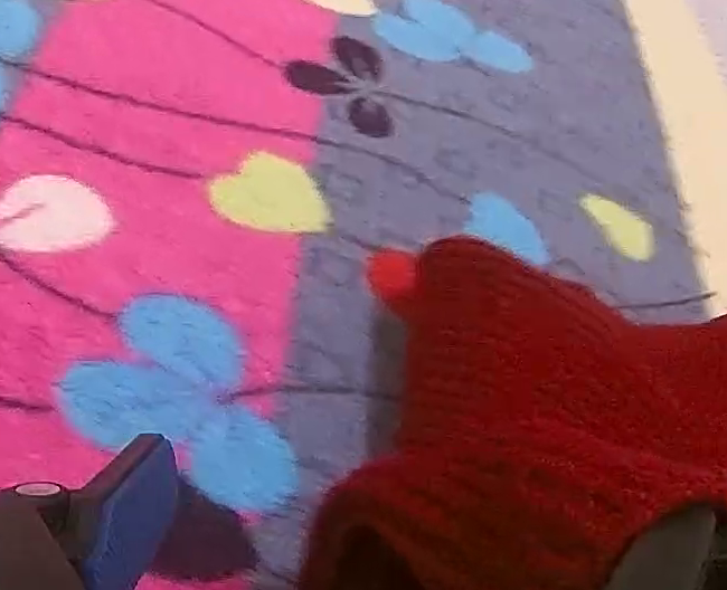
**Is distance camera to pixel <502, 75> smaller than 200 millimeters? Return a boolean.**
False

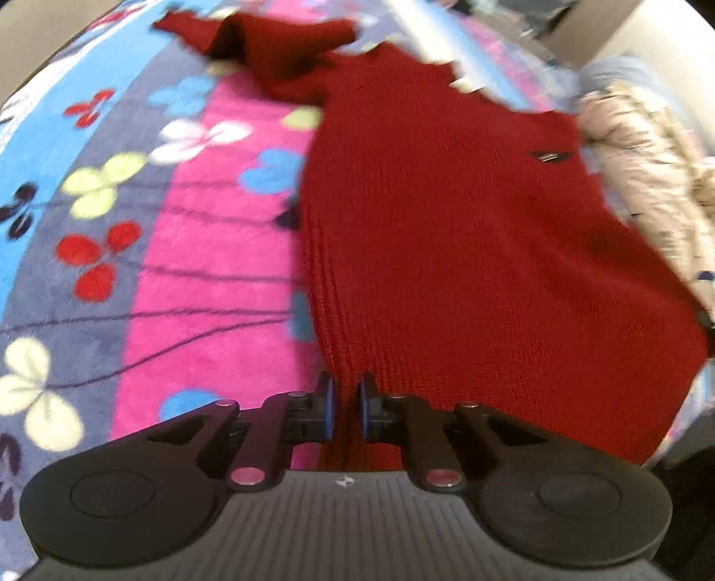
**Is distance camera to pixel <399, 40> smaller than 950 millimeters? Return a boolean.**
True

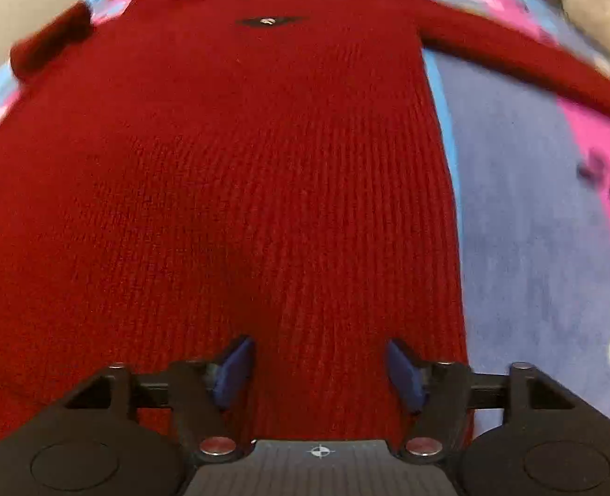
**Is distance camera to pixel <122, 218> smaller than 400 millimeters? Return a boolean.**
True

